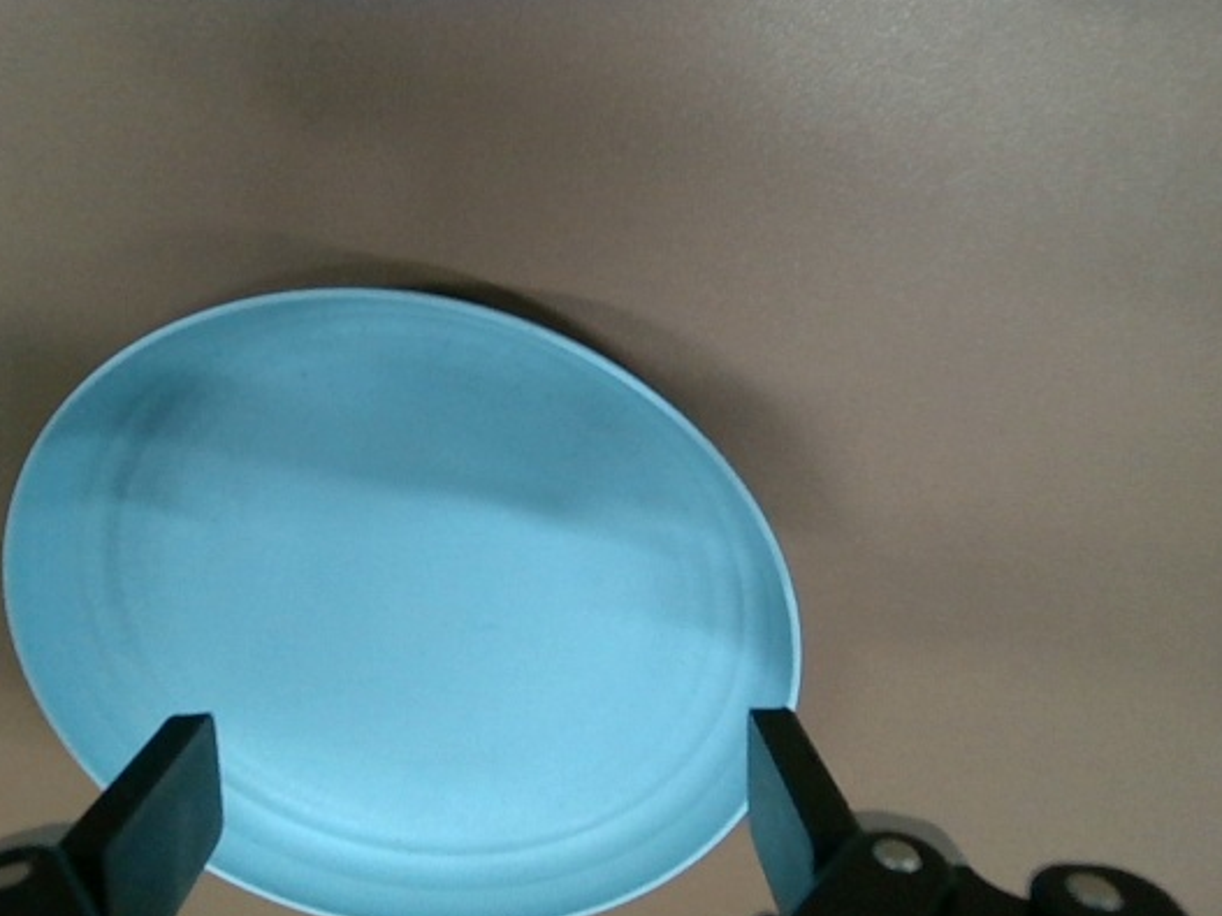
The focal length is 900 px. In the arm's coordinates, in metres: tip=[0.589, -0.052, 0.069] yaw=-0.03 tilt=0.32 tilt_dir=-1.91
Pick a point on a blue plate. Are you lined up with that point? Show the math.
Blue plate: pixel (471, 599)
Where the gripper would land: (527, 521)
Gap right in the picture ~ -0.015 m
Gap up in the picture ~ -0.024 m
Picture right, in the arm's axes = (cos(yaw), sin(yaw)) = (cos(-0.03), sin(-0.03)) = (1.000, -0.030)
Picture up, in the arm's axes = (-sin(yaw), cos(yaw)) = (0.030, 1.000)
Move = gap right * picture right + gap up * picture up = -0.015 * (1.000, -0.030) + (-0.024) * (0.030, 1.000) = (-0.016, -0.024) m
New position = tip + move = (0.589, -0.052) + (-0.016, -0.024) = (0.573, -0.076) m
Distance to move = sqrt((-0.016)**2 + (-0.024)**2) = 0.029 m
Lined up (within 0.02 m)? 0.029 >= 0.02, so no
